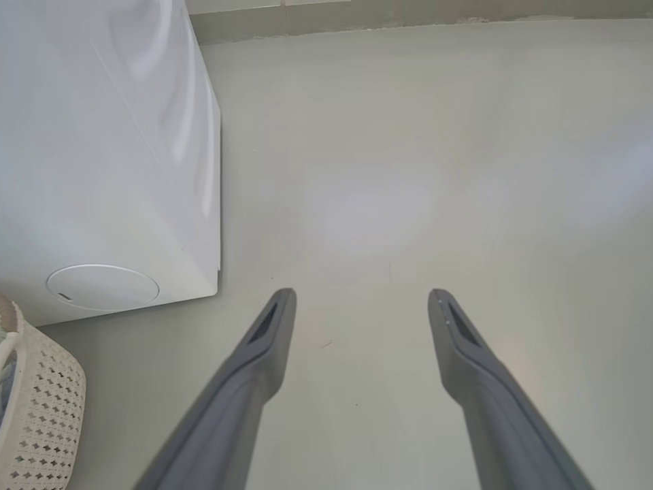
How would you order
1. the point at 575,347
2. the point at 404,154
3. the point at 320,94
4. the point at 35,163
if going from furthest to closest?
the point at 320,94 > the point at 404,154 > the point at 575,347 > the point at 35,163

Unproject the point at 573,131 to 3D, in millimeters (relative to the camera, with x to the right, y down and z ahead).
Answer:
(482, -222, 603)

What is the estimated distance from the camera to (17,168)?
0.825ft

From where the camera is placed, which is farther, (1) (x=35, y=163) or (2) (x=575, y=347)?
(2) (x=575, y=347)

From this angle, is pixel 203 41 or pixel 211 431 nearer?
pixel 211 431

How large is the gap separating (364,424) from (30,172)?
0.377 metres

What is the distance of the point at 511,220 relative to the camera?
0.500 m

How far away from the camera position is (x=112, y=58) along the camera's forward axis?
0.845 ft

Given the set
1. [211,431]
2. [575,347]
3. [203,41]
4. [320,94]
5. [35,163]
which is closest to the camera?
[211,431]

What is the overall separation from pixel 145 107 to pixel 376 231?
0.330 meters

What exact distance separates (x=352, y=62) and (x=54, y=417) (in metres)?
0.824

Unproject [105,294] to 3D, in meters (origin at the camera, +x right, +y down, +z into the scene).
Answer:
(-0.260, 0.058, 0.407)

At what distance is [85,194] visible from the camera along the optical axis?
0.284m

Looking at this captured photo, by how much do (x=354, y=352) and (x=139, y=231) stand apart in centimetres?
26.8

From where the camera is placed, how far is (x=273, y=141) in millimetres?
642

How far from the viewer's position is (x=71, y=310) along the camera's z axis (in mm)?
421

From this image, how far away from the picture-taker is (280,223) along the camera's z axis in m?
0.530

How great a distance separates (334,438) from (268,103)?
0.633 m

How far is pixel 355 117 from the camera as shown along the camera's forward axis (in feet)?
2.195

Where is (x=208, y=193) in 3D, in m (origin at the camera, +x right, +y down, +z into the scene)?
(-0.166, -0.073, 0.486)

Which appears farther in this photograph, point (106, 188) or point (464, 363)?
point (106, 188)

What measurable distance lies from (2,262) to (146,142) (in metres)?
0.188

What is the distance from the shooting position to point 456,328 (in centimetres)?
8.3
